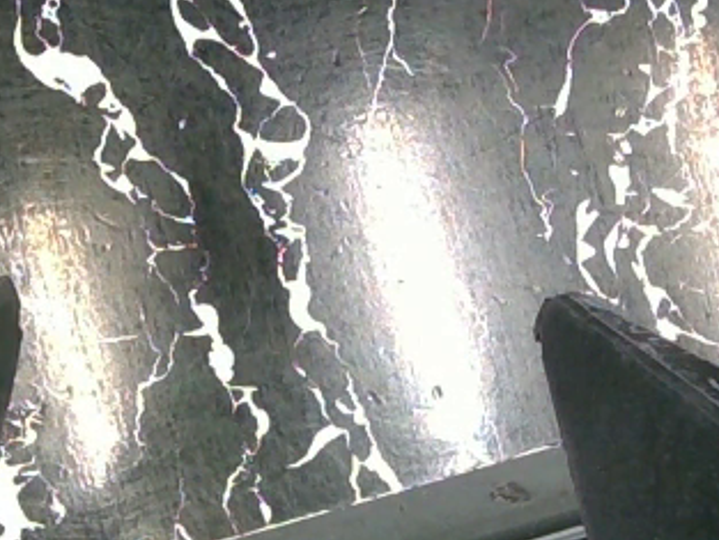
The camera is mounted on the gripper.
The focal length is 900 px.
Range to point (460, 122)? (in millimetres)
320 mm.
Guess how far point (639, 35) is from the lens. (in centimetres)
32.6 cm.
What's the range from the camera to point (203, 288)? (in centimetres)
31.3 cm.
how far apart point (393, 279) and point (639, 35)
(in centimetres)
12.6 cm.
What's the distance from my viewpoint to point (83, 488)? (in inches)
12.4 in.
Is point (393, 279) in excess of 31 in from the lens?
No.
